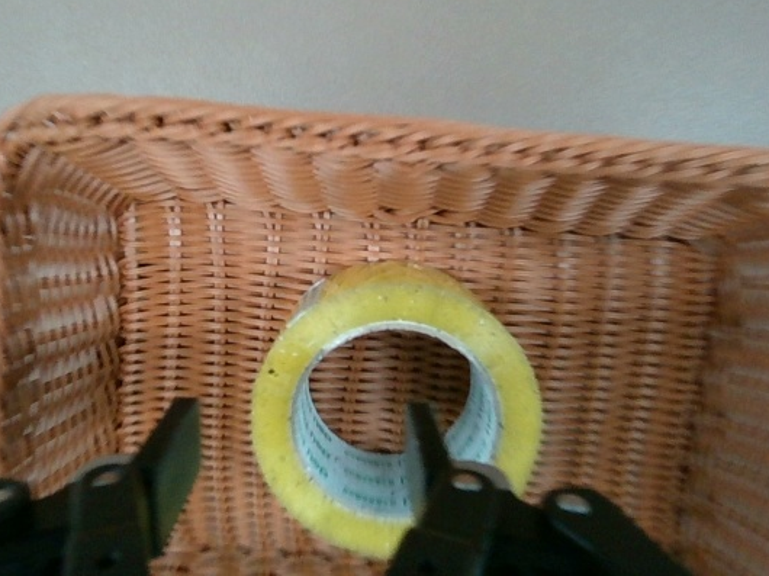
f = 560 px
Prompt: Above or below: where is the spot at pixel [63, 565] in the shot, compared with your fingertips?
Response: below

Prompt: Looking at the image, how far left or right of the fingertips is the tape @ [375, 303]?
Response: right 0.024 m

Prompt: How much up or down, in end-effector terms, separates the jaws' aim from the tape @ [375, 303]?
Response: up 0.032 m

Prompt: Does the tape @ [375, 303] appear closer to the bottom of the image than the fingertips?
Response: no

